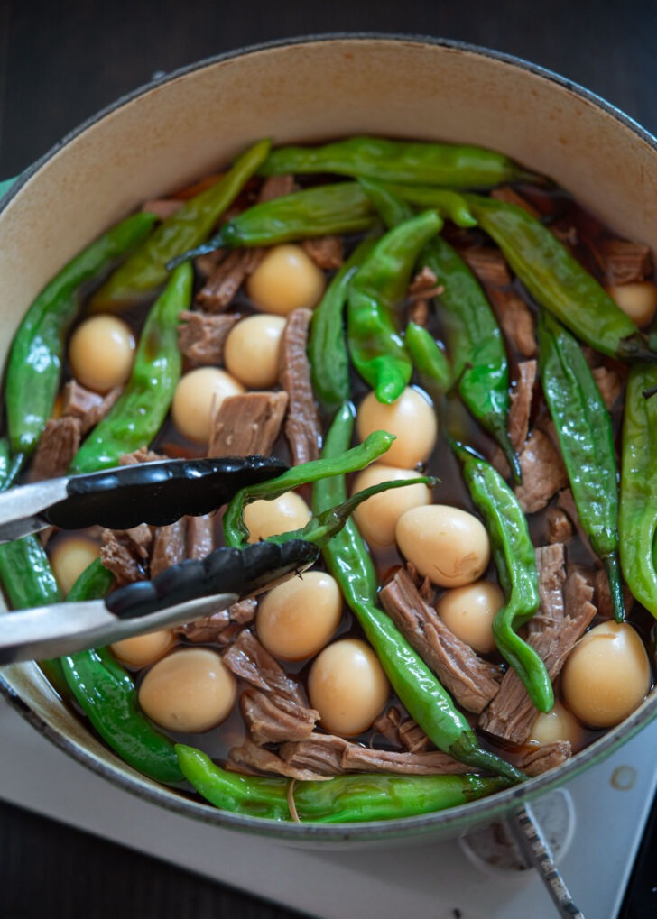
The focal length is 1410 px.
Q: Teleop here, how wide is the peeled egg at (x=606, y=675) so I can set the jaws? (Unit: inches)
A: 0.9 inches, roughly.
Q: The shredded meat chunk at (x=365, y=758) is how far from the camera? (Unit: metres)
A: 0.361 metres from the camera.
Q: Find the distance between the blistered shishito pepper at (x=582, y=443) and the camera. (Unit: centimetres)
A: It's roughly 39.2 centimetres from the lens.
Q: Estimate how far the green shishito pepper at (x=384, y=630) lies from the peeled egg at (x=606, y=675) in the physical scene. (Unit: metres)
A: Estimated: 0.058 metres.
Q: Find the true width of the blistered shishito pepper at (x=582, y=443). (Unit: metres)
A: The blistered shishito pepper at (x=582, y=443): about 0.014 metres.
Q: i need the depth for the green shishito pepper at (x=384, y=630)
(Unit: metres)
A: Roughly 0.373 metres.
